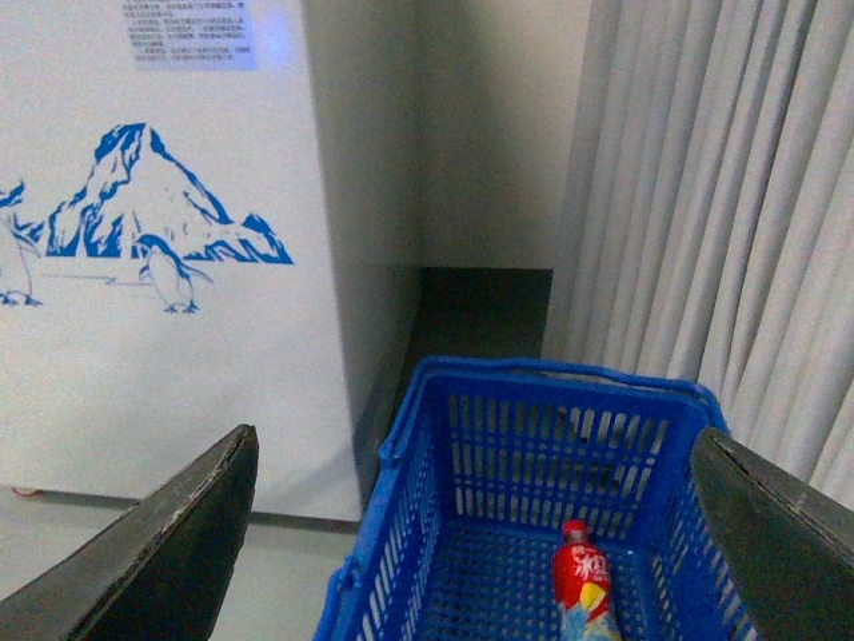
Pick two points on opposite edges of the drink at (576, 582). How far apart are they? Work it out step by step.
Physical size ≈ 6.3 cm
Edge pixels: (554, 586), (610, 577)
Apparent size = sqrt((610 - 554)^2 + (586 - 577)^2) = 57 px
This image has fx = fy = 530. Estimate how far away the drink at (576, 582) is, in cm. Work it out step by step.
Distance from the camera = focal length * physical size / apparent size = 530 * 6.3 / 57 = 58.6 cm
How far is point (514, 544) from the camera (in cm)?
66.6
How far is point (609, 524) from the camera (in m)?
0.65
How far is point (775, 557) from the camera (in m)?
0.08
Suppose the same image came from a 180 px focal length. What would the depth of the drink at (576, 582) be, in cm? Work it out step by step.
Distance from the camera = focal length * physical size / apparent size = 180 * 6.3 / 57 = 19.9 cm
